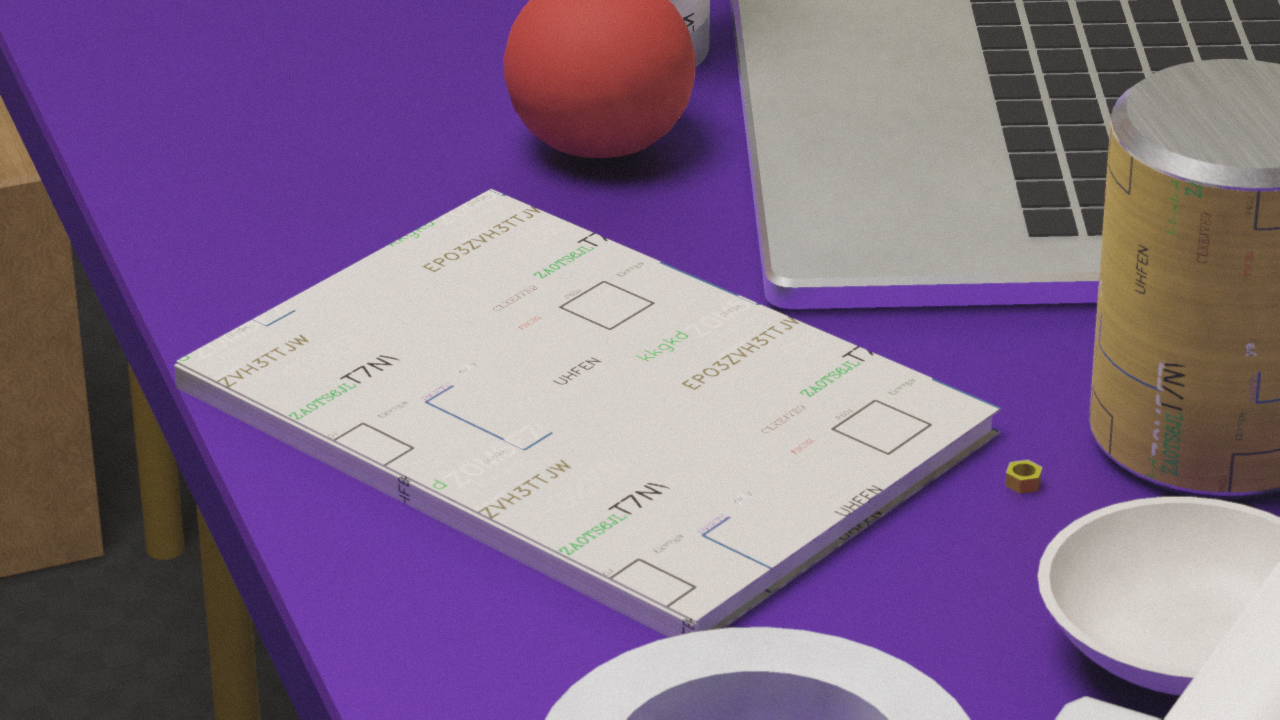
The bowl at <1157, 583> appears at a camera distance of 0.988 meters.
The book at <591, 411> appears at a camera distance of 1.058 meters.
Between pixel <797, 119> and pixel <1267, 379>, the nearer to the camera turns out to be pixel <1267, 379>.
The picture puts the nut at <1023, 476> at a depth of 1.034 meters.
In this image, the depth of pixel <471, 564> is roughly 1.007 meters.
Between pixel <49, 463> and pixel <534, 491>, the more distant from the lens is pixel <49, 463>.
